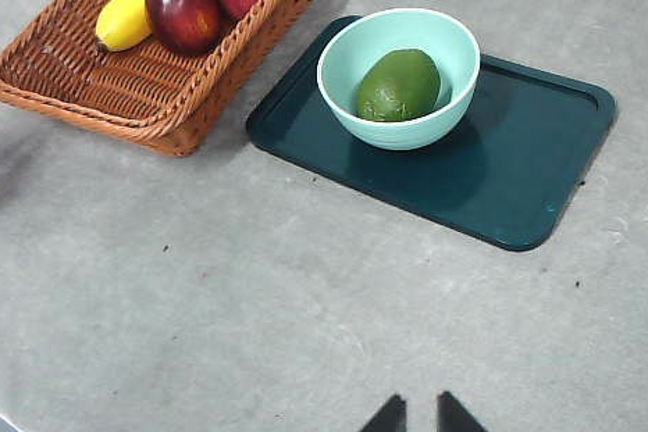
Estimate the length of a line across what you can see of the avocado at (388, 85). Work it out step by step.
Physical size ≈ 6.1 cm
Edges: (359, 85), (440, 85)
Apparent size = 440 - 359 = 81 px
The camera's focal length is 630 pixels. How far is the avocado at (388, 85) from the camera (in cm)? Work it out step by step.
Distance = focal length · physical size / apparent size = 630 · 6.1 / 81 = 47.4 cm
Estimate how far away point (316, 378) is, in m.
0.403
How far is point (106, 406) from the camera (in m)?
0.410
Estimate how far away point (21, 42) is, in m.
0.514
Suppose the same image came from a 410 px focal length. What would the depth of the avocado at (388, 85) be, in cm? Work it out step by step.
Distance = focal length · physical size / apparent size = 410 · 6.1 / 81 = 30.9 cm
